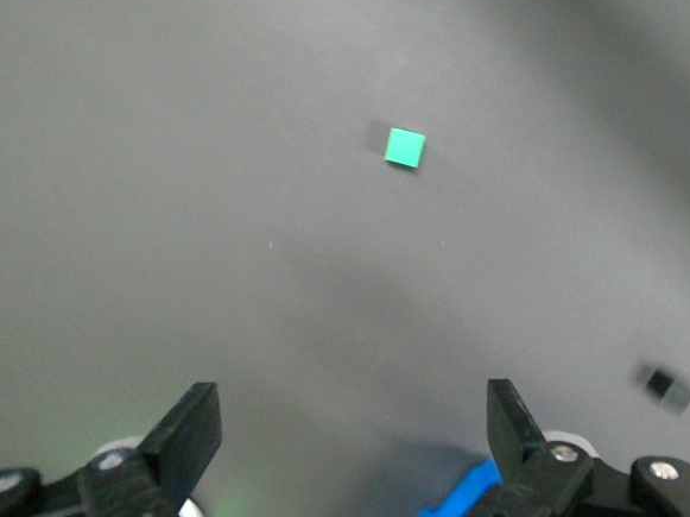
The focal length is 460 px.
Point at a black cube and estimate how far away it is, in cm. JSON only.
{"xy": [665, 385], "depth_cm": 60.1}
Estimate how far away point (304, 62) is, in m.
0.527
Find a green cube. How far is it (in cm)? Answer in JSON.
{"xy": [404, 146], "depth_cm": 53.1}
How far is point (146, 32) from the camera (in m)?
0.524
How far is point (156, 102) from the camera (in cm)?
54.0
